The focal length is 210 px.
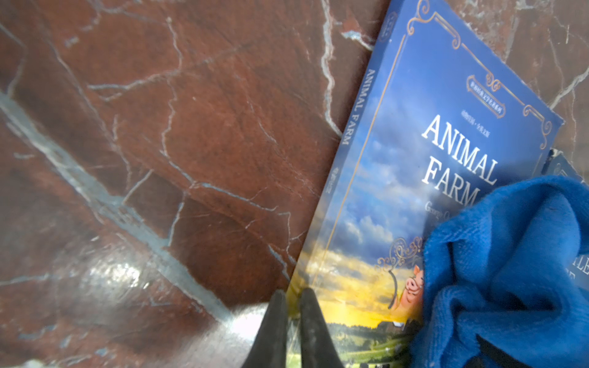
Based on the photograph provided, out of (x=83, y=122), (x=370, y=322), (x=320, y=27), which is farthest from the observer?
(x=370, y=322)

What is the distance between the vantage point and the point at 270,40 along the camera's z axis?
8.5cm

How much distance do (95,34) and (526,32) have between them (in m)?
0.24

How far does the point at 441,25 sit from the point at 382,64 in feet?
0.14

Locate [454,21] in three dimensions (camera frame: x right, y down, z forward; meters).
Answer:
(0.085, -0.080, 0.109)

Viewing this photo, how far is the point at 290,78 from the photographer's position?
0.294ft

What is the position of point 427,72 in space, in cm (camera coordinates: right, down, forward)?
(6.9, -5.2, 10.5)

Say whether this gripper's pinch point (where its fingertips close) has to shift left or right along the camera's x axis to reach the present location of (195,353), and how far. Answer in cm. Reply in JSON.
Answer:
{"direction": "left", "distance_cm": 4.3}

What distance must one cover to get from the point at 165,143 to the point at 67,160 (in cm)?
2.9

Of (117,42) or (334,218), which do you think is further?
(334,218)

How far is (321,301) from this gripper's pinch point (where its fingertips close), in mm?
14

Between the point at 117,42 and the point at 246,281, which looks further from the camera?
the point at 246,281

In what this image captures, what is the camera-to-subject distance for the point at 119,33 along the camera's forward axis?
6.8cm

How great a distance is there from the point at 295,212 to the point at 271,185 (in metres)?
0.02

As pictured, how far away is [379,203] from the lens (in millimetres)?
104

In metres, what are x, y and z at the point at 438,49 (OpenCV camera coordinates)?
(0.075, -0.064, 0.106)

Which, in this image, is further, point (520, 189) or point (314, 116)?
point (520, 189)

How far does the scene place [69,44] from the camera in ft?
0.21

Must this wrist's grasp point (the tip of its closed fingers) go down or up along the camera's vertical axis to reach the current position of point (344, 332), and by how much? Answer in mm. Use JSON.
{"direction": "down", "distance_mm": 22}

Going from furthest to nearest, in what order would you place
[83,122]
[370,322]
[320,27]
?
[370,322]
[320,27]
[83,122]

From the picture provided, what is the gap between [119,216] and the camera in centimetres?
7.5

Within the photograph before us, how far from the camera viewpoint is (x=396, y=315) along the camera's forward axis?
0.12 m

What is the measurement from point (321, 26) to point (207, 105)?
6.0cm

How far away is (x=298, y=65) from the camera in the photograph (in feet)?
0.30

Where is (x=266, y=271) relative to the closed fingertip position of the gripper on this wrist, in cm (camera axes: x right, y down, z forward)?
(-1.3, -1.1, 0.2)

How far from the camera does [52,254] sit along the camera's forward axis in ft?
0.23

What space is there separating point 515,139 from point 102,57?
8.63 inches
